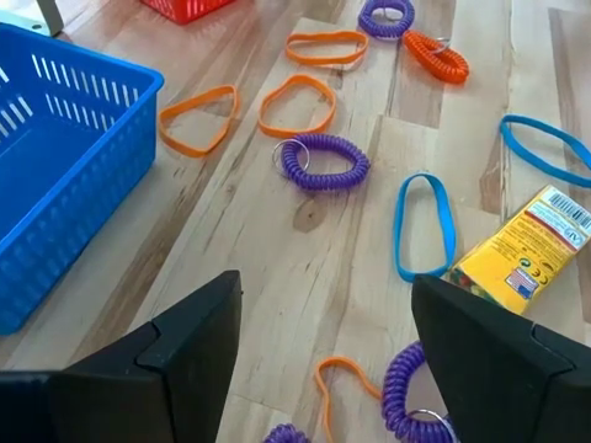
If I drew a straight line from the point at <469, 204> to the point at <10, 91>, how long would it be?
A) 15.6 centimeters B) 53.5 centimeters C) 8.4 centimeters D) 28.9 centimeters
D)
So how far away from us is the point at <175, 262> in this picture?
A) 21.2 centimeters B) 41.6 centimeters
A)
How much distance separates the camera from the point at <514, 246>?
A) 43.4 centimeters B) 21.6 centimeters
B)
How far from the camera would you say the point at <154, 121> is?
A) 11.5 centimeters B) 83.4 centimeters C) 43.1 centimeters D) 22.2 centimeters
D)
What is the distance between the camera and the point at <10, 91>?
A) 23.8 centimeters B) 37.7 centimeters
A)
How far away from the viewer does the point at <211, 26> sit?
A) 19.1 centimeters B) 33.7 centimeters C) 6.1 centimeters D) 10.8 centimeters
B)
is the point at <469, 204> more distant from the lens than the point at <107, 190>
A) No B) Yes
B)
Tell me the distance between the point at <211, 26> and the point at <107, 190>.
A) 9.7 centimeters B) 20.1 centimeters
B)
